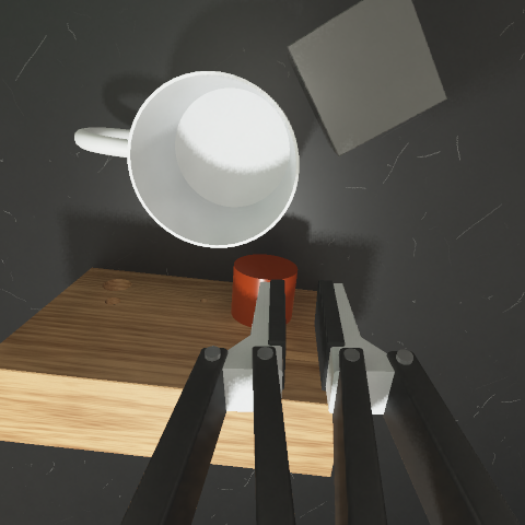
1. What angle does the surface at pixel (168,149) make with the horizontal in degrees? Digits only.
84
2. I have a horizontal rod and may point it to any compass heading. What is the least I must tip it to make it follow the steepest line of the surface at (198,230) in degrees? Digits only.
89
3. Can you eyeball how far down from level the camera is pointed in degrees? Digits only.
68
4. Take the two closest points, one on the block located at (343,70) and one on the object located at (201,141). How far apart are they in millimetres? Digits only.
15
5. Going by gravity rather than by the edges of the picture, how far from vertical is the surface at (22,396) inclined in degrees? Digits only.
90
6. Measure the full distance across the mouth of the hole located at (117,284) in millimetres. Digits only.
20
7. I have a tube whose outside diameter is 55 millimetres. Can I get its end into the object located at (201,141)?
Yes
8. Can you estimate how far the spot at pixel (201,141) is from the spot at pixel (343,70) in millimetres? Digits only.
110
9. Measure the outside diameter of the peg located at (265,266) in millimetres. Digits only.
42
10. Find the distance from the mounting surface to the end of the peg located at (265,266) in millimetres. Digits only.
35
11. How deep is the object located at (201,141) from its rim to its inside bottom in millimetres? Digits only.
71
